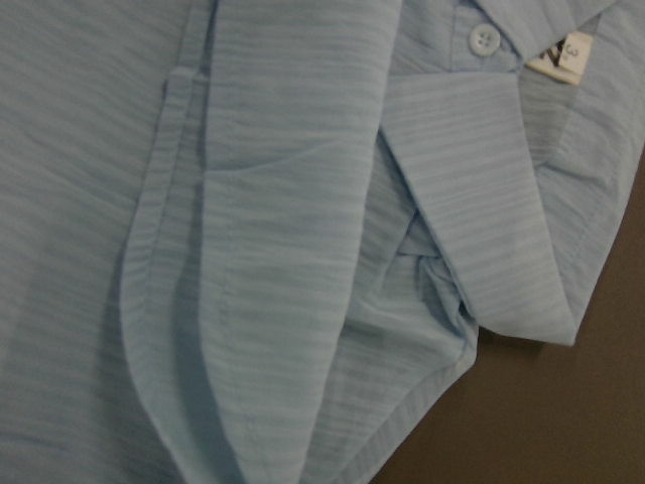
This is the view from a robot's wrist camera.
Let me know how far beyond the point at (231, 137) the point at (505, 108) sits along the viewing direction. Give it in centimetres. 3.0 centimeters
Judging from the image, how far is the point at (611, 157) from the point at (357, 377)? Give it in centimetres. 13.9 centimeters
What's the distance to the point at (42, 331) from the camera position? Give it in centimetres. 13.9 centimeters
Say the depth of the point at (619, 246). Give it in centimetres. 19.6 centimeters
